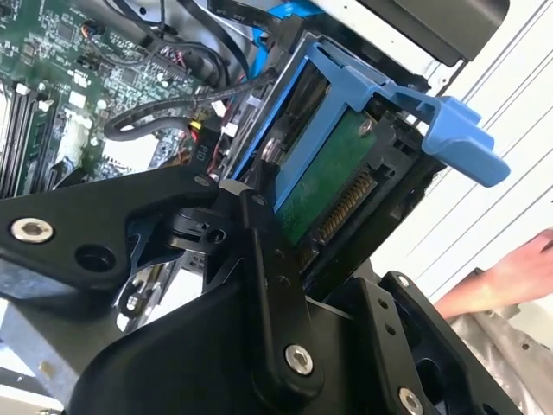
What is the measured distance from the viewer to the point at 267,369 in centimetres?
6.1

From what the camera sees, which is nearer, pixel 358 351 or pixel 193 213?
pixel 358 351

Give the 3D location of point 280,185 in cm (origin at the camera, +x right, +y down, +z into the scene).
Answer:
(0.2, -0.9, 14.3)

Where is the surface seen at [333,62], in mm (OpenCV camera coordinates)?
(25, -61, 145)

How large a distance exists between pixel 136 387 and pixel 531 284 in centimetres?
63.7

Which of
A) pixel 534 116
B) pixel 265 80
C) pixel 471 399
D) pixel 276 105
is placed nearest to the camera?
pixel 471 399

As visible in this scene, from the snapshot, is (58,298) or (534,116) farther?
(534,116)

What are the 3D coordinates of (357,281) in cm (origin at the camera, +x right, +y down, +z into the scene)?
(2.5, 2.3, 10.4)

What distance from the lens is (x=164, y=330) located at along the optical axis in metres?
0.065

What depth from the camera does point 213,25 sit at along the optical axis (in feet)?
0.985

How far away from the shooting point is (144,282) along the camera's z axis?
1.311 ft

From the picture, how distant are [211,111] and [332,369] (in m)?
0.280

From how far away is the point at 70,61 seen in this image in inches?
12.08

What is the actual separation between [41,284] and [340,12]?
158mm

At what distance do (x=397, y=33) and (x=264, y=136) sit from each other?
0.082 metres

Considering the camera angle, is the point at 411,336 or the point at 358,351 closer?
the point at 358,351

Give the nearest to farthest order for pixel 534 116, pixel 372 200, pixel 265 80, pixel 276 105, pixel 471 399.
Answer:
pixel 471 399 → pixel 372 200 → pixel 276 105 → pixel 265 80 → pixel 534 116

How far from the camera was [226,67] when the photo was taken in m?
0.316

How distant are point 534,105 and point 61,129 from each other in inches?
18.36

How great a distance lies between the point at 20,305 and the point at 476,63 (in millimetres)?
375

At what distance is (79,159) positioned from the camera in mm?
354

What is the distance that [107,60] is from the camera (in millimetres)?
306

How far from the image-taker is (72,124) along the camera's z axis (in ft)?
1.100
